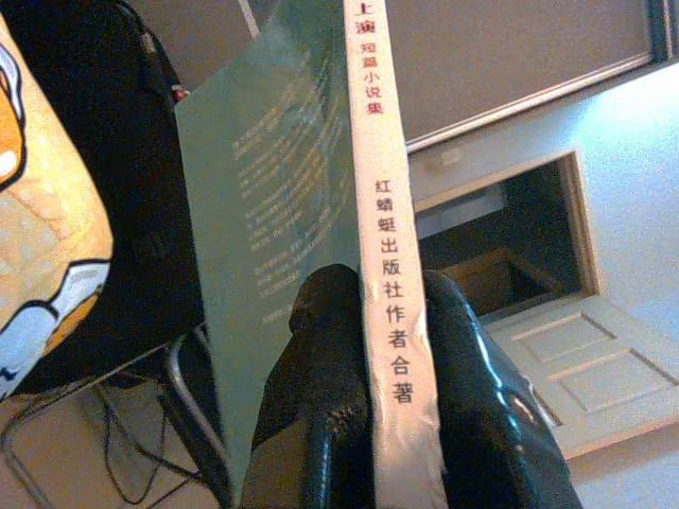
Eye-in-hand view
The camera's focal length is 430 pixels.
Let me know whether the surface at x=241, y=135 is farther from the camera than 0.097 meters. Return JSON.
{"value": true}
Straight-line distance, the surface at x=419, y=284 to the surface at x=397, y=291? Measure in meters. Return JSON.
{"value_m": 0.004}
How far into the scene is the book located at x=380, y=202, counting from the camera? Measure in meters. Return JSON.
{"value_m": 0.071}
